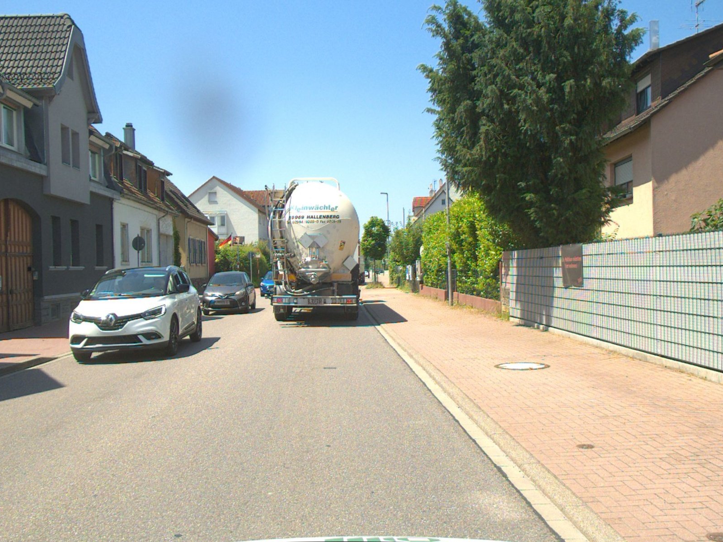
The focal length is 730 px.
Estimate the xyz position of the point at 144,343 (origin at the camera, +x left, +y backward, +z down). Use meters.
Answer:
(3.85, -12.86, 1.23)

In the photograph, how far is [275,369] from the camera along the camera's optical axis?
1120cm

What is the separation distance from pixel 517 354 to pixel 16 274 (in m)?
14.9

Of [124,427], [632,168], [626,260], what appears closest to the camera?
[124,427]

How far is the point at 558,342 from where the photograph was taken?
44.0 ft

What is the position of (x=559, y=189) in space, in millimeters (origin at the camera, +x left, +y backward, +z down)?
(-3986, -14773, -1573)

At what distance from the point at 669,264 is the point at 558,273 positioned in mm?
5015

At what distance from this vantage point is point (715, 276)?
9.06 m

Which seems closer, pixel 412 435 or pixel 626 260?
pixel 412 435

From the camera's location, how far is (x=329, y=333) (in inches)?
692

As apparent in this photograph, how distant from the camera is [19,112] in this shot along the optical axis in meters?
20.6

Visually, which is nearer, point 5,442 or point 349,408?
point 5,442

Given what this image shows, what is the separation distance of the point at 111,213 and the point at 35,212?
7.75m

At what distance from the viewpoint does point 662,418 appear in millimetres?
6900

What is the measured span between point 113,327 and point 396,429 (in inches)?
300

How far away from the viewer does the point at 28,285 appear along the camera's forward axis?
21.1 metres

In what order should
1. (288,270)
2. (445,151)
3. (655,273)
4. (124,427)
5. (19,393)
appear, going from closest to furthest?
(124,427), (19,393), (655,273), (445,151), (288,270)

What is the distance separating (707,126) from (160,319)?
17993 mm

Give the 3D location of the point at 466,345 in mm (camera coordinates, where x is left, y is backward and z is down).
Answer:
(-1957, -13644, 1321)

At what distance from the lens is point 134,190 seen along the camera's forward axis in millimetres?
33110

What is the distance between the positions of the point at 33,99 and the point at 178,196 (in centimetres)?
2750

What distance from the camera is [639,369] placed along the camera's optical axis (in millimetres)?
9823
